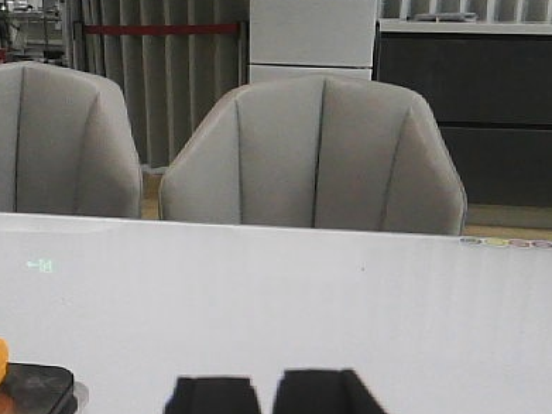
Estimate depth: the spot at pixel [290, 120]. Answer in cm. 118.0 centimetres
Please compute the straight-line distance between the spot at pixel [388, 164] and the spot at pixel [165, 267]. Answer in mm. 495 millimetres
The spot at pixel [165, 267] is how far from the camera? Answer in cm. 75.2 centimetres
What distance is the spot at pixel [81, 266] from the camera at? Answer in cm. 75.1 centimetres
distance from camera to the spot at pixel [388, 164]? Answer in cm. 112.2 centimetres
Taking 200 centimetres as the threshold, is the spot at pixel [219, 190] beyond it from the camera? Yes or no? no
